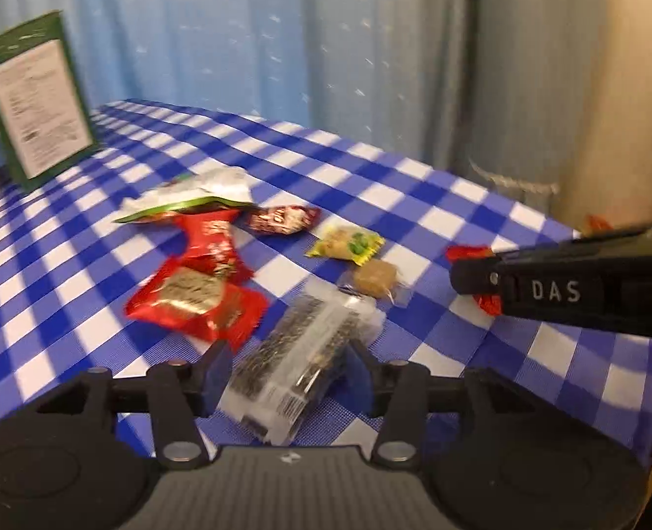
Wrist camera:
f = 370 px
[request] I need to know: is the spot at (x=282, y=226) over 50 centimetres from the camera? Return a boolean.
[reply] False
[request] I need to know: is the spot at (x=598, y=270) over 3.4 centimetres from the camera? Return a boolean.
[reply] True
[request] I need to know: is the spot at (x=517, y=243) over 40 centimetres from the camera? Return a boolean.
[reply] False
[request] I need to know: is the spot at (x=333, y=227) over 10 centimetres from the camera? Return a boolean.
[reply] True
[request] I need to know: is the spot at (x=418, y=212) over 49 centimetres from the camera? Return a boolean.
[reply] False
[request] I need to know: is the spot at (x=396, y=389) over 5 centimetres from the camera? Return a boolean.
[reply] True
